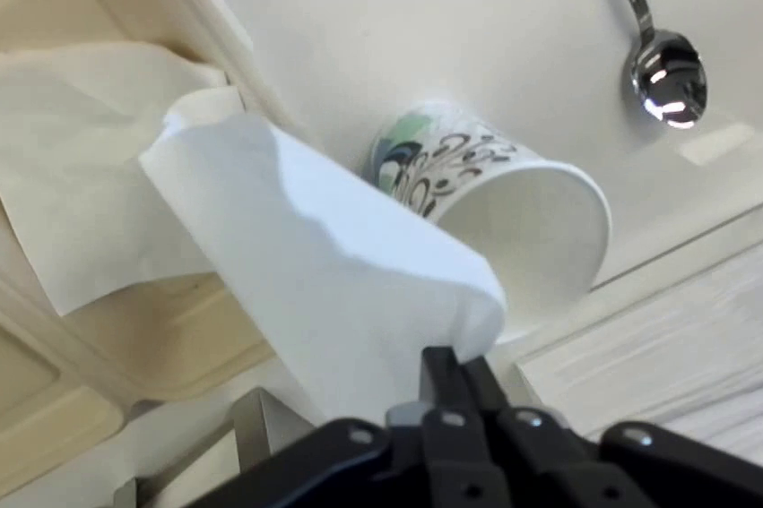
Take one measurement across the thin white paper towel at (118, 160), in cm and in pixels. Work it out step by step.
Real size ≈ 12.2 cm
Edges: (83, 43), (154, 279)
Size in pixels = √((154 − 83)² + (279 − 43)²) = 246 px
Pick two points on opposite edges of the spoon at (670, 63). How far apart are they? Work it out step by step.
Real size ≈ 3.5 cm
Edges: (631, 64), (701, 63)
Size in pixels = √((701 − 631)² + (64 − 63)²) = 70 px
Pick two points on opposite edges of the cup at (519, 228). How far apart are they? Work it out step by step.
Real size ≈ 12.2 cm
Edges: (420, 105), (578, 300)
Size in pixels = √((578 − 420)² + (300 − 105)²) = 251 px
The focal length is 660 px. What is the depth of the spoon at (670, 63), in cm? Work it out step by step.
Distance = focal length × real size / size in pixels = 660 × 3.5 / 70 = 33.0 cm
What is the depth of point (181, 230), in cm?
34.7
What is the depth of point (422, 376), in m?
0.156
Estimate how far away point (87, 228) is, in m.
0.332
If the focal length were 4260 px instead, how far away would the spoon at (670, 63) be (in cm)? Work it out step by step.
Distance = focal length × real size / size in pixels = 4260 × 3.5 / 70 = 213.0 cm
